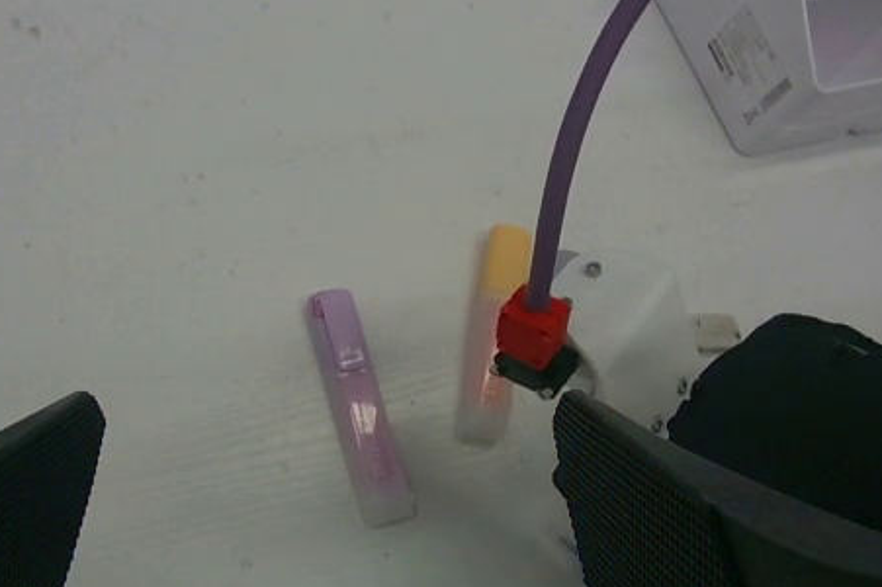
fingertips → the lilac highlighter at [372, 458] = 22.0 cm
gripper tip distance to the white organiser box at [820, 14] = 44.3 cm
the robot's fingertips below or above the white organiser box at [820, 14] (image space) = below
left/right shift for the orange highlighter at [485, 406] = 7.2 cm right
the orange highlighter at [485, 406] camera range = 38.0 cm
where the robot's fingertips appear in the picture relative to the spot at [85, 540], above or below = above
